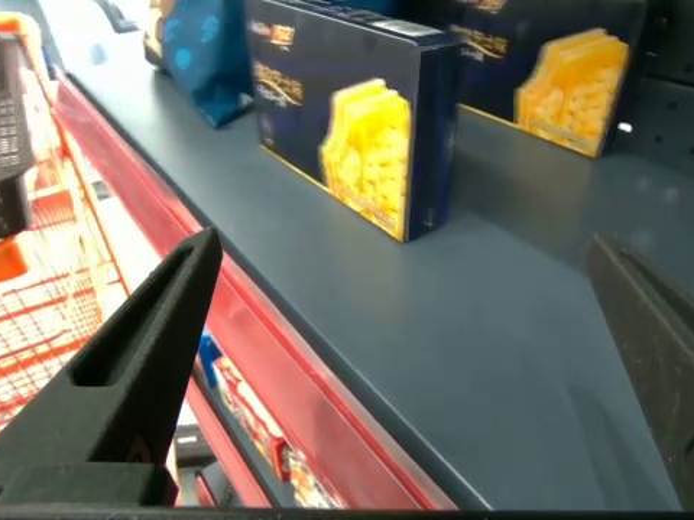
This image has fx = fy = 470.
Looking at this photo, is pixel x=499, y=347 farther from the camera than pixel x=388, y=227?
No
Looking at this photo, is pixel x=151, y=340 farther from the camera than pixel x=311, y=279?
No
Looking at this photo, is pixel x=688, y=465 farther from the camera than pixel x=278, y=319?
No
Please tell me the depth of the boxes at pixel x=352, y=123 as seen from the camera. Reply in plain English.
I'd estimate 29.1cm.
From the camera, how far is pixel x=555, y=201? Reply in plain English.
Pixel x=555, y=201 sits about 32.0cm away.
